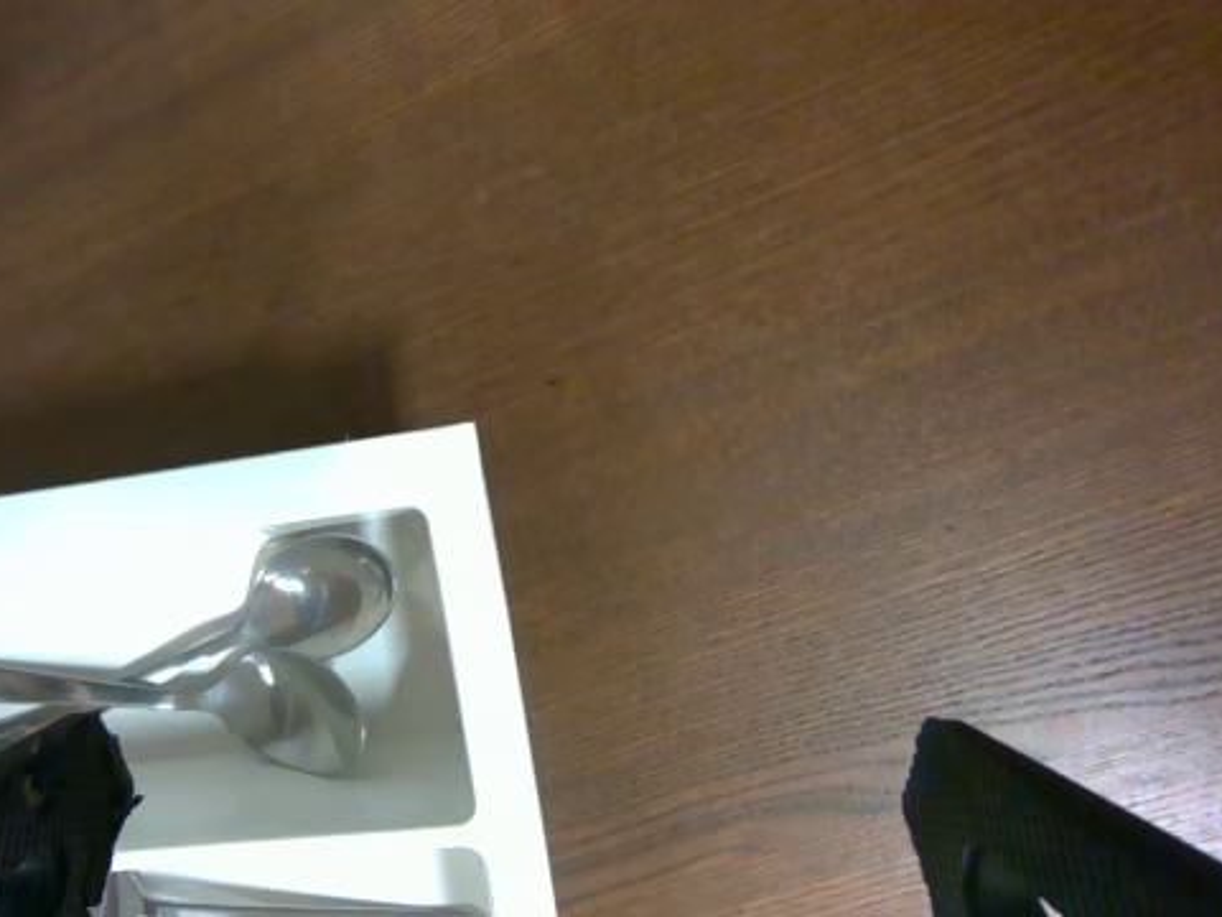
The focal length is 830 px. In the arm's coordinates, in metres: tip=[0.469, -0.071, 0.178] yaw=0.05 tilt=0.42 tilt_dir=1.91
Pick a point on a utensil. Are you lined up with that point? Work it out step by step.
Utensil: pixel (319, 602)
Going straight down, the gripper lands at: (581, 546)
Gap right in the picture ≈ -0.085 m
Gap up in the picture ≈ -0.018 m
Picture right, in the arm's axes = (cos(yaw), sin(yaw)) = (cos(0.05), sin(0.05)) = (0.999, 0.050)
Picture up, in the arm's axes = (-sin(yaw), cos(yaw)) = (-0.050, 0.999)
Move = gap right · picture right + gap up · picture up = -0.085 · (0.999, 0.050) + (-0.018) · (-0.050, 0.999) = (-0.084, -0.022) m
Goal = tip + move = (0.469, -0.071) + (-0.084, -0.022) = (0.385, -0.093) m
Distance to move = √((-0.084)² + (-0.022)²) = 0.087 m
Lined up (within 0.02 m)? 0.087 ≥ 0.02, so no
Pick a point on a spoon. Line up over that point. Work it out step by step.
Spoon: pixel (278, 699)
Going straight down, the gripper lands at: (581, 546)
Gap right in the picture ≈ -0.100 m
Gap up in the picture ≈ -0.051 m
Picture right, in the arm's axes = (cos(yaw), sin(yaw)) = (cos(0.05), sin(0.05)) = (0.999, 0.050)
Picture up, in the arm's axes = (-sin(yaw), cos(yaw)) = (-0.050, 0.999)
Move = gap right · picture right + gap up · picture up = -0.100 · (0.999, 0.050) + (-0.051) · (-0.050, 0.999) = (-0.097, -0.056) m
Goal = tip + move = (0.469, -0.071) + (-0.097, -0.056) = (0.372, -0.127) m
Distance to move = √((-0.097)² + (-0.056)²) = 0.112 m
Already lined up (within 0.02 m)? 0.112 ≥ 0.02, so no
